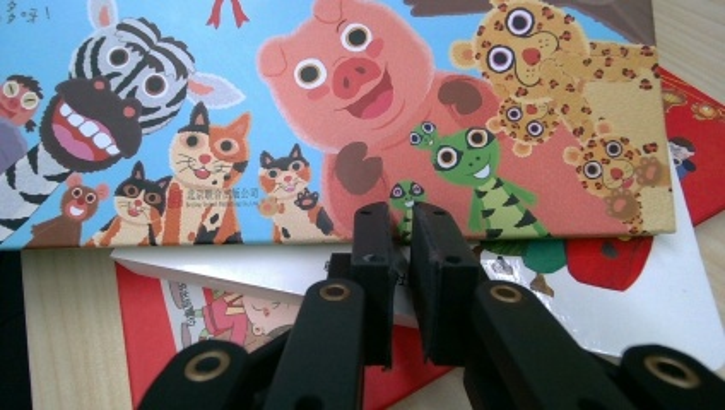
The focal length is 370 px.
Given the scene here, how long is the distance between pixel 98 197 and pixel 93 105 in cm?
2.6

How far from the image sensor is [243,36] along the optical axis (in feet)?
0.358

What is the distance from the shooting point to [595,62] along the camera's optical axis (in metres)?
0.100

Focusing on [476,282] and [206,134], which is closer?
[476,282]

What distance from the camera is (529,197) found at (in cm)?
9.7

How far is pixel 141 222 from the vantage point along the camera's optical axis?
0.326 feet

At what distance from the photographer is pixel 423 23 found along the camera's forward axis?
4.04 inches

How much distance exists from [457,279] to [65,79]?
0.385 ft

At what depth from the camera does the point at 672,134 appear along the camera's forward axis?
0.145 m

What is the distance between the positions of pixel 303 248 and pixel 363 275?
37 millimetres

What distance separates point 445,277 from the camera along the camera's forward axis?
0.067 metres

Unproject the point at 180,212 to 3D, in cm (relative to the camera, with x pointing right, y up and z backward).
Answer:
(-4.9, -0.2, -9.9)

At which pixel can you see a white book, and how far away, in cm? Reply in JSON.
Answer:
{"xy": [599, 308], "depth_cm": 10.0}

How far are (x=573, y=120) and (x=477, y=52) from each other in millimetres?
32

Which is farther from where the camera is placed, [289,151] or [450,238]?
[289,151]

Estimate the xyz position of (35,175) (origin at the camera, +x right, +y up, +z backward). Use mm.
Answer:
(-89, 9, -101)

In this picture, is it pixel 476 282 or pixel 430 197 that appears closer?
pixel 476 282

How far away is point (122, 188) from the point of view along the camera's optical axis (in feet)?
0.329
